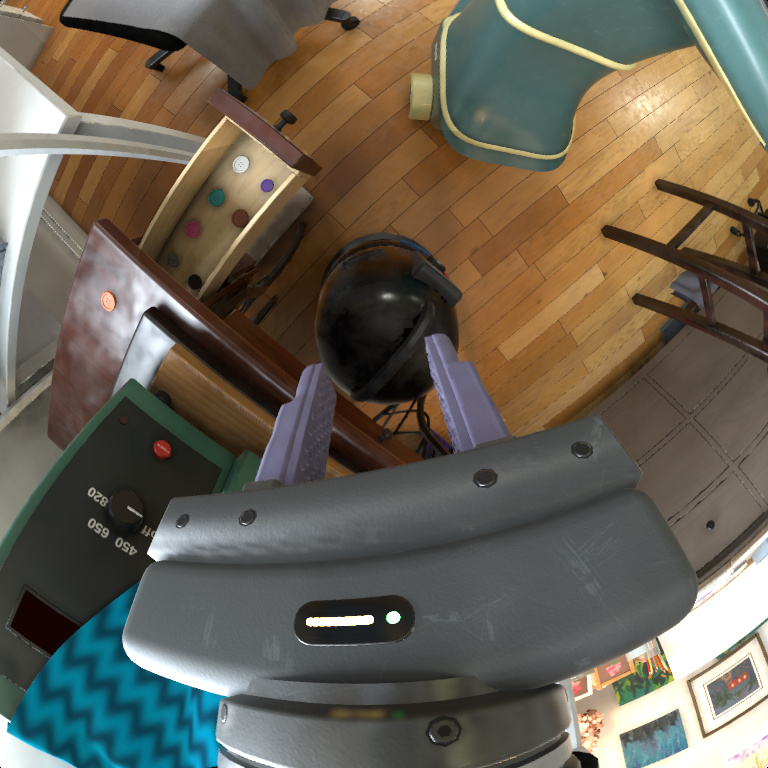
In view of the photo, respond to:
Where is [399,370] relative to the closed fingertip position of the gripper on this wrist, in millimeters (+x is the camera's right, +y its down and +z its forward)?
(33, -18, 479)

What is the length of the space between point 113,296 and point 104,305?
0.80 inches

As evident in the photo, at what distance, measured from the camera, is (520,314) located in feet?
3.573

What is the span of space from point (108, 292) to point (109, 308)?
1.9 centimetres

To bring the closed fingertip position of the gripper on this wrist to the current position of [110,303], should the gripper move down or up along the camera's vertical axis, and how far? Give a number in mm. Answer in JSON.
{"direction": "up", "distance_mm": 81}

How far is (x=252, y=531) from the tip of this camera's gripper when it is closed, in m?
0.104

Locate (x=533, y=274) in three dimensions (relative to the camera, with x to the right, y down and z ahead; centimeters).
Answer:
(51.9, -38.0, 101.0)

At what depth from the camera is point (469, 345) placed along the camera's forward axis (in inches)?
45.27

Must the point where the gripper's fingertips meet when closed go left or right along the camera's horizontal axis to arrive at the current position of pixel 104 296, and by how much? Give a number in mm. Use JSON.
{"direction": "left", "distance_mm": 305}

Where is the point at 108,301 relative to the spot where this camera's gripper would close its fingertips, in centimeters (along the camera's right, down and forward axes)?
(-30.0, -8.3, 10.9)

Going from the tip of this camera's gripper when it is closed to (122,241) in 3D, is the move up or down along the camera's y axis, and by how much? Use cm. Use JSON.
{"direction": "up", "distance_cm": 14.0}

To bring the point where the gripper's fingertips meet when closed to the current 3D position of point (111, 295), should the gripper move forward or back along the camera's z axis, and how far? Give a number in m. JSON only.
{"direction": "forward", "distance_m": 0.105}

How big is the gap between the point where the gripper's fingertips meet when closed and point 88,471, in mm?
235

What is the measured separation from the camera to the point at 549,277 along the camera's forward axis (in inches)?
39.96

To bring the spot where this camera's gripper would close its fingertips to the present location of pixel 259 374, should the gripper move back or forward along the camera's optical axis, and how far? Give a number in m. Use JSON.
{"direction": "forward", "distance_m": 0.168}

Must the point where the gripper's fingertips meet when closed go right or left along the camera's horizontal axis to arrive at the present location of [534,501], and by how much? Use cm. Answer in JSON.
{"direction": "right", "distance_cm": 2.9}

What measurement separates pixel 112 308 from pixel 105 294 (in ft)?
0.061

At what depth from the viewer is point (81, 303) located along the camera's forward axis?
260 millimetres

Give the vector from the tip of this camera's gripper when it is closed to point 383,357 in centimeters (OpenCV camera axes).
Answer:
(0.2, -4.2, 46.3)

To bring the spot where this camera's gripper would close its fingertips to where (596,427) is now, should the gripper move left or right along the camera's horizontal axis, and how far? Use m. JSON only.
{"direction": "right", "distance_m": 0.048}
